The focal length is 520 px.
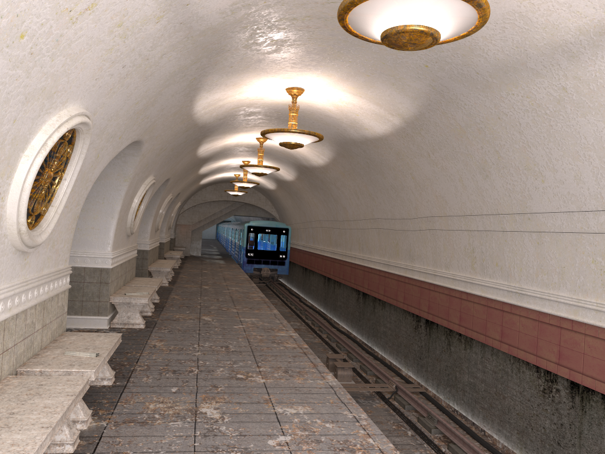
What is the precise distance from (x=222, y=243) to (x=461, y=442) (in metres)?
42.2

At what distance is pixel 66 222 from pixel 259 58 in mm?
3031

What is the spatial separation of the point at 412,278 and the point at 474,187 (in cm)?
332

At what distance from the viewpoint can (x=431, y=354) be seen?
9650 millimetres

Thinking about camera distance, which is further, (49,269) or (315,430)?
(49,269)

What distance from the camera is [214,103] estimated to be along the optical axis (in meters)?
8.21

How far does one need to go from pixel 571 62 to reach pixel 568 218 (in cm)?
193

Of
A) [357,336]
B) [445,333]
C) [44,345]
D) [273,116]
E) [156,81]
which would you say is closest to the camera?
[44,345]

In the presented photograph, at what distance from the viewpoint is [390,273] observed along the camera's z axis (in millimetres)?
11697

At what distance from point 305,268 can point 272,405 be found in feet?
54.1

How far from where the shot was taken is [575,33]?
4323 mm

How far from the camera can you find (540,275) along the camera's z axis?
21.3 ft

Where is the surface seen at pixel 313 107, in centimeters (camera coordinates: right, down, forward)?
(19, -213, 932)

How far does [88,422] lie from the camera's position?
447cm

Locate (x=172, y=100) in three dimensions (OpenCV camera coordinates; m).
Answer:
(-1.64, -1.59, 6.60)

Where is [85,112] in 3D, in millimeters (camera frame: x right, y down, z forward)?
(-1720, -913, 4161)

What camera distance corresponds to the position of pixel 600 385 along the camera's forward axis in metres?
5.46

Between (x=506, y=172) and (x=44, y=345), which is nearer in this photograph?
(x=44, y=345)

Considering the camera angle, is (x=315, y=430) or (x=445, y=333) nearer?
(x=315, y=430)

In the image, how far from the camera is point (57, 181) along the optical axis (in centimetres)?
452

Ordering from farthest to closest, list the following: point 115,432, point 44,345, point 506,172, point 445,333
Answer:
1. point 445,333
2. point 506,172
3. point 44,345
4. point 115,432

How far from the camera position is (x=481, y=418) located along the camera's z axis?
7.83 meters

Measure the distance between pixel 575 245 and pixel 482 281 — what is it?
6.89 feet
